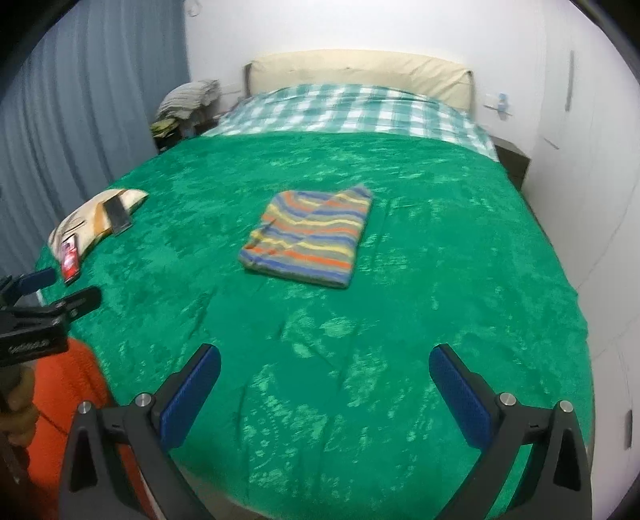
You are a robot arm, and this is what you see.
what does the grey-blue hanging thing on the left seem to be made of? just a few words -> some kind of fabric
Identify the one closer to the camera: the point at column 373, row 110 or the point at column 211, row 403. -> The point at column 211, row 403.
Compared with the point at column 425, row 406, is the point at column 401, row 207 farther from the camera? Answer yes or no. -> Yes.
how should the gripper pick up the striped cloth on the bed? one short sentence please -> pinch a folded edge gently and lift it slowly so it doesn't come unfolded.
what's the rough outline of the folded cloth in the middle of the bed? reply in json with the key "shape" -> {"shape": "rectangle"}
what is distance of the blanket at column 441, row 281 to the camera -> 375 mm.
